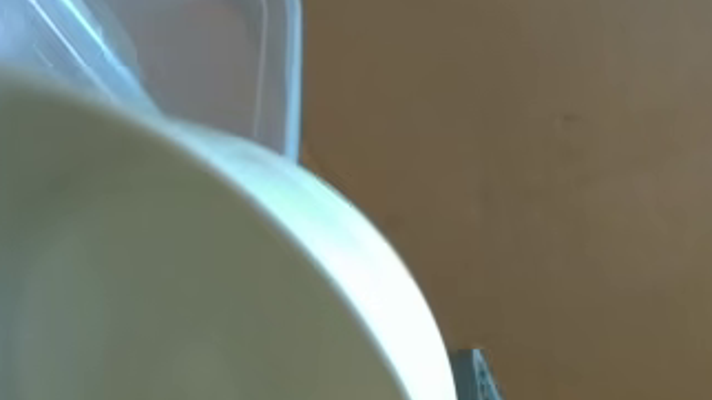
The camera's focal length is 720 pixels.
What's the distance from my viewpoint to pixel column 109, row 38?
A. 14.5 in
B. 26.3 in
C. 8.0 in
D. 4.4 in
A
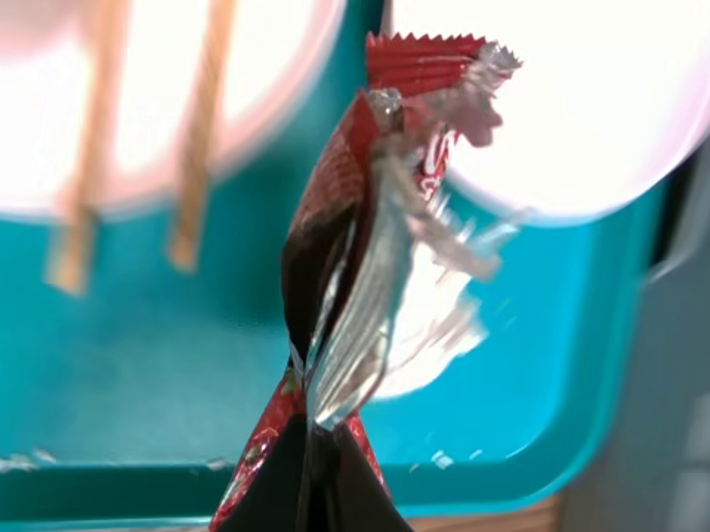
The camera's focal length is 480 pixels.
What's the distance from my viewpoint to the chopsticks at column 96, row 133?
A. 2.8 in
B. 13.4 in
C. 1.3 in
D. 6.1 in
D
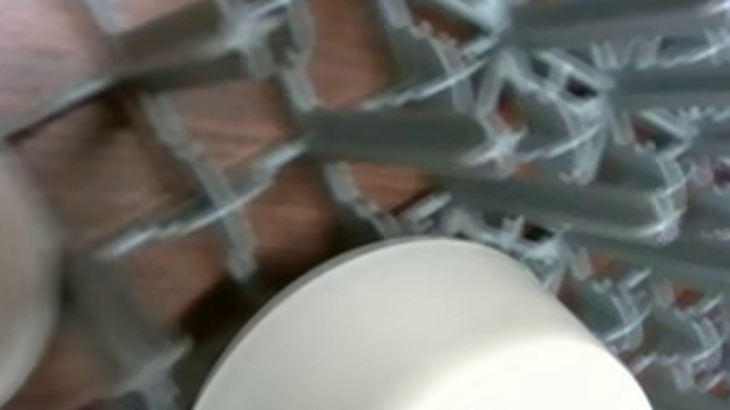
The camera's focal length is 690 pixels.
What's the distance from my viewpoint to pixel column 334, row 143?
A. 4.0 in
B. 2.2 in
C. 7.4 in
C
